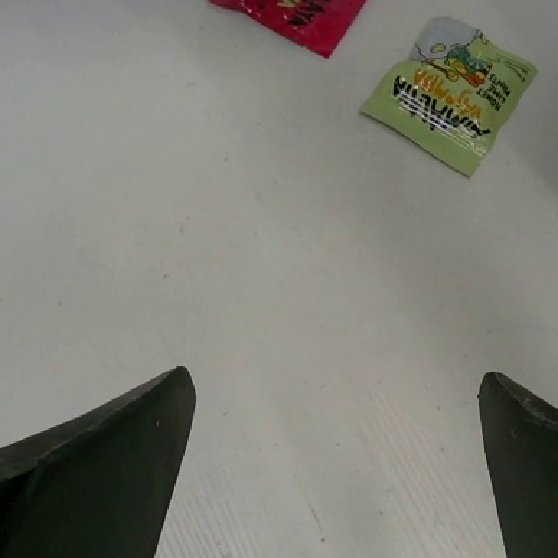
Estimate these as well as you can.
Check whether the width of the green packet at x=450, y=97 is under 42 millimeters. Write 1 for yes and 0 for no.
0
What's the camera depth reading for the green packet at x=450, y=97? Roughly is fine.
387 millimeters.
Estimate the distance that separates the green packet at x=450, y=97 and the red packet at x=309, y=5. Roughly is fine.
128 millimeters.
